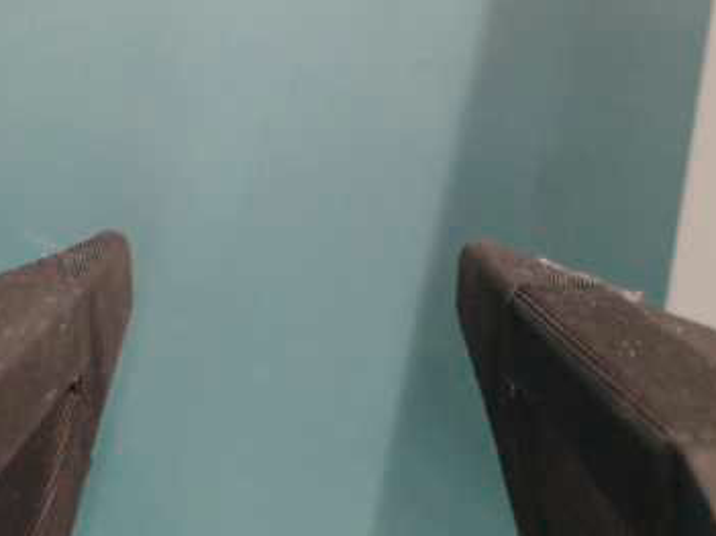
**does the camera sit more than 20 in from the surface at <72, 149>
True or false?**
false

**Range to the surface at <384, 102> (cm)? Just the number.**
22.5

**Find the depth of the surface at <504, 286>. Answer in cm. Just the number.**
12.9

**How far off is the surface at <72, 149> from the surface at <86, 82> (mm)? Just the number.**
12

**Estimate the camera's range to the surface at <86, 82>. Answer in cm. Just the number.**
21.7

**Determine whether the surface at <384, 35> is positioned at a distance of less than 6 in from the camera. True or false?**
false

